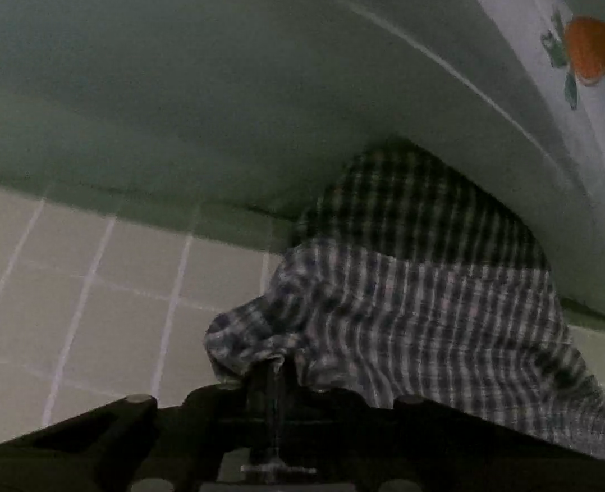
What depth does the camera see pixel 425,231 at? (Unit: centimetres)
Looks like 20.1 centimetres.

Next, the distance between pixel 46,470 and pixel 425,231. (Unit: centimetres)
Roughly 18.6 centimetres in a straight line.

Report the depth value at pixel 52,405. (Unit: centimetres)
12.2 centimetres from the camera.

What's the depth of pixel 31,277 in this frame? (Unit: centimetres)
Roughly 14.7 centimetres from the viewpoint.

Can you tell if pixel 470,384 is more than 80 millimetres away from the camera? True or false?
True.

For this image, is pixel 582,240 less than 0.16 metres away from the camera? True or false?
False.

